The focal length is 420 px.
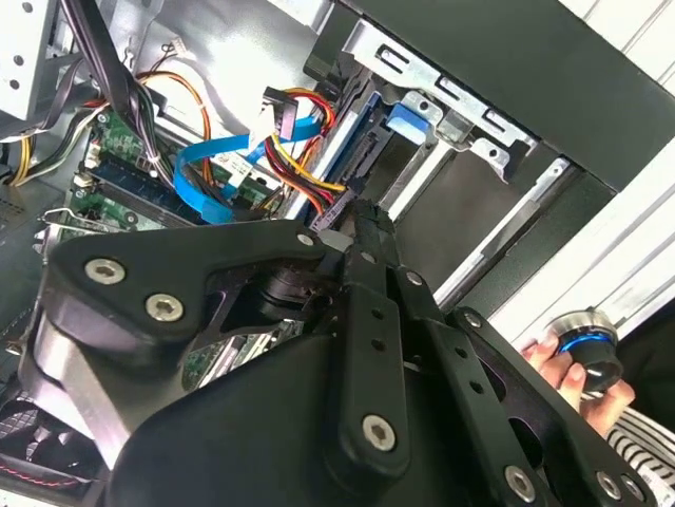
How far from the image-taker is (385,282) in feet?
0.37

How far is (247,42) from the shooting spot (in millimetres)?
299

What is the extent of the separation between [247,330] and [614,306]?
432 mm

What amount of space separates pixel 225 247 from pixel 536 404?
0.08m

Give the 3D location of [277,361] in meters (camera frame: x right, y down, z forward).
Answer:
(-0.010, 0.020, 0.076)

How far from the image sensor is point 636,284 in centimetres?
40.0

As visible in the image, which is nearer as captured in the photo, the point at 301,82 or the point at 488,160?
the point at 488,160

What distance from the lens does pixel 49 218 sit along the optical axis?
332 millimetres

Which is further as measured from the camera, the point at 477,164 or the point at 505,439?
the point at 477,164

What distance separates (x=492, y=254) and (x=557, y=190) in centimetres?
3.7

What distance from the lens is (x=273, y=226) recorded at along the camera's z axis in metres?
0.11

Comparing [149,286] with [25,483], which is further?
[25,483]

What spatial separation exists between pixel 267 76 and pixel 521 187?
21.4cm

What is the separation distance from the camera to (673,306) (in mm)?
649

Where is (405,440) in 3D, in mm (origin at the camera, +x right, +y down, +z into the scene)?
(11, 29, 64)

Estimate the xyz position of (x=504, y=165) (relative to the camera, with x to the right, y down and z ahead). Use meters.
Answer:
(0.071, -0.036, 0.176)

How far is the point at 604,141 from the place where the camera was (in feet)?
0.51

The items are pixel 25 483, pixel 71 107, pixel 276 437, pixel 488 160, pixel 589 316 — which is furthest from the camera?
pixel 589 316

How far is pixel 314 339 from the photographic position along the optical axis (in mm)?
85

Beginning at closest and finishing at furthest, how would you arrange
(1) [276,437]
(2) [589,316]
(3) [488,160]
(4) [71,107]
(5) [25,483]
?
(1) [276,437] < (3) [488,160] < (4) [71,107] < (5) [25,483] < (2) [589,316]

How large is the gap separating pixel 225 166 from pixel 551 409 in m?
0.25

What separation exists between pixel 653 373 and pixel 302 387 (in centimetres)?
81.7

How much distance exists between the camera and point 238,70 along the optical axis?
0.31 metres
